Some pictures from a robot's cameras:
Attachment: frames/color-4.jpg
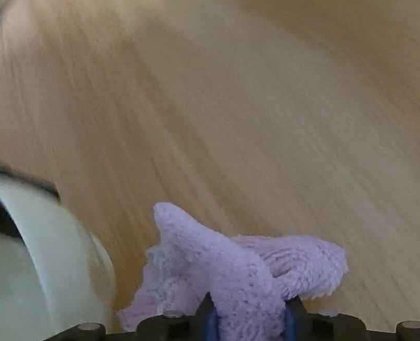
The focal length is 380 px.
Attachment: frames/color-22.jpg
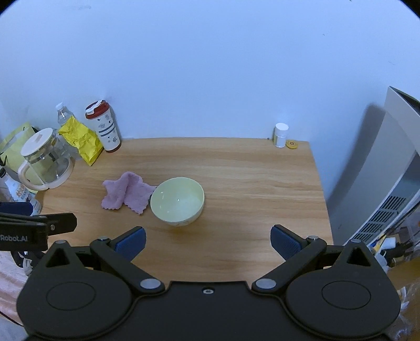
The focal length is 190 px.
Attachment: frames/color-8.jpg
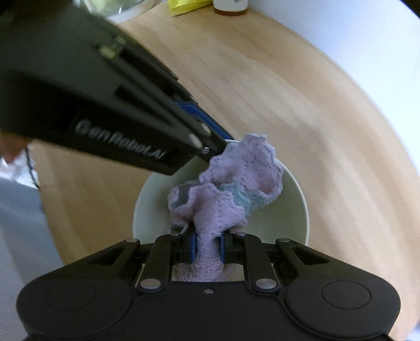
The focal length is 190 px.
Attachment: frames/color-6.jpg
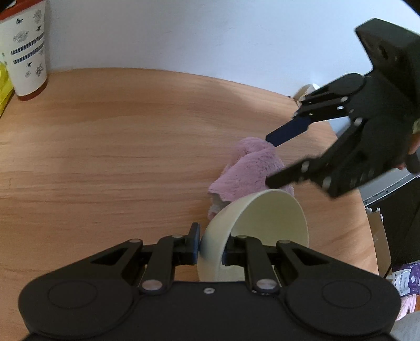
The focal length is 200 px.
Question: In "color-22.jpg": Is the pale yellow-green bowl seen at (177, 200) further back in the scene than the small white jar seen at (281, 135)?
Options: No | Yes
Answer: No

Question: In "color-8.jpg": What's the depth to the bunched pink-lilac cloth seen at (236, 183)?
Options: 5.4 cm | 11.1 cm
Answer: 11.1 cm

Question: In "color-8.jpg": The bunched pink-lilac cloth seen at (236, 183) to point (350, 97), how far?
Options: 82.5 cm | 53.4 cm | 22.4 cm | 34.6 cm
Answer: 22.4 cm

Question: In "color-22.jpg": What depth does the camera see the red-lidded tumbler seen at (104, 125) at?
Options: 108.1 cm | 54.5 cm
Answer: 54.5 cm

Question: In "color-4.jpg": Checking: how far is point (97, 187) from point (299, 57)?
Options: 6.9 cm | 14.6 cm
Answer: 14.6 cm

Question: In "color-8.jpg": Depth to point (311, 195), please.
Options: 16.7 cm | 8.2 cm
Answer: 16.7 cm

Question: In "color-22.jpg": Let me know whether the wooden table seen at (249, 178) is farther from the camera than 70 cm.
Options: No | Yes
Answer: No

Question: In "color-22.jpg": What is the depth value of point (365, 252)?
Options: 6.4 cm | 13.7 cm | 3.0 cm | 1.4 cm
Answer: 6.4 cm

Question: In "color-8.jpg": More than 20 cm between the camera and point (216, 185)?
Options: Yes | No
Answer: No

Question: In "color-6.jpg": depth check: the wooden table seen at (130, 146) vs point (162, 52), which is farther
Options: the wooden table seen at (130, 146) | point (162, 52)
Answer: point (162, 52)

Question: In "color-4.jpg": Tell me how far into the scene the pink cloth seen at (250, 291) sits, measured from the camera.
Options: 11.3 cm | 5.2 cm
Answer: 11.3 cm

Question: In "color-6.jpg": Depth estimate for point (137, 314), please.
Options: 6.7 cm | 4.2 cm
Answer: 4.2 cm

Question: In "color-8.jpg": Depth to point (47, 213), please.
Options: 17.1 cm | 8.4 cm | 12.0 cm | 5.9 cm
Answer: 17.1 cm

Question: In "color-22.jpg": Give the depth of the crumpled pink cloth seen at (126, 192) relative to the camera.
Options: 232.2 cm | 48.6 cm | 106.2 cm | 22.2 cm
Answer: 48.6 cm

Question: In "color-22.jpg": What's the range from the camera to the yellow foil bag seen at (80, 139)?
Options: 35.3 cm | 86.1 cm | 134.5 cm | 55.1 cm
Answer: 55.1 cm

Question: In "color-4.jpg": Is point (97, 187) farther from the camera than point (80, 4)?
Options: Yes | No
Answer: No

